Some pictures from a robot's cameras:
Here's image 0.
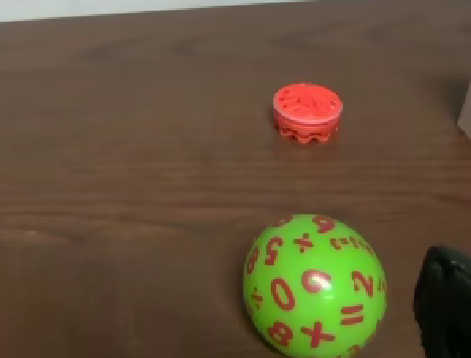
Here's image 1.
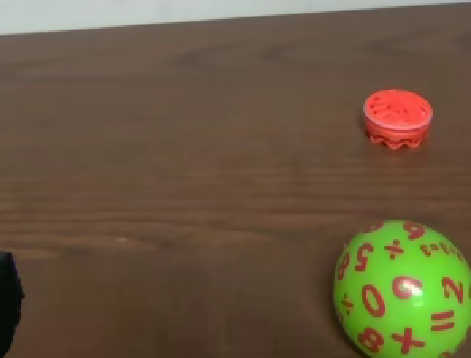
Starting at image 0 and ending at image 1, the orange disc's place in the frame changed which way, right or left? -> right
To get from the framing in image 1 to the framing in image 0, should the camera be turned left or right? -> right
